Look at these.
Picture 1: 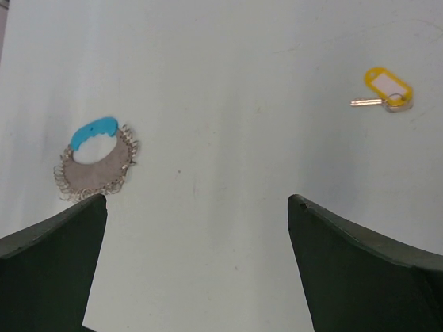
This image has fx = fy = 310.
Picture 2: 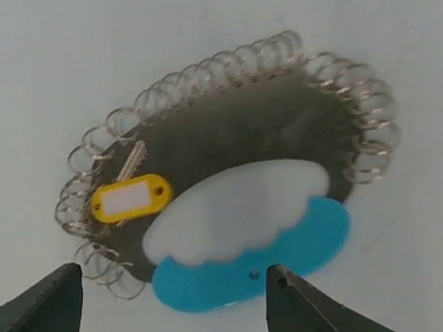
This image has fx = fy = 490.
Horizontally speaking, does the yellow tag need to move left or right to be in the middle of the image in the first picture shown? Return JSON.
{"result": "left"}
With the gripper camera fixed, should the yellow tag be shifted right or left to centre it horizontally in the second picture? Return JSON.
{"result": "right"}
